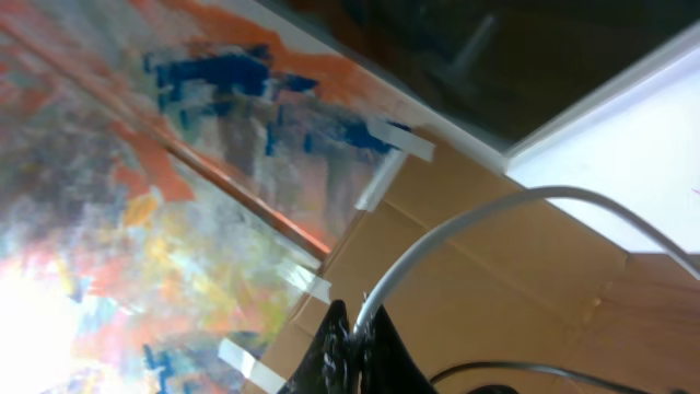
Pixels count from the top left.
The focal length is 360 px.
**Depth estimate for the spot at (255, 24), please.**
1010 mm

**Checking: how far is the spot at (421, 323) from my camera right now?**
858 mm

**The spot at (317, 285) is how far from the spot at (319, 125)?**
421 mm

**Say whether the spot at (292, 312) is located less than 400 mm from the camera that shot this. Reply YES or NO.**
NO

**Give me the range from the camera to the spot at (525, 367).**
825 mm

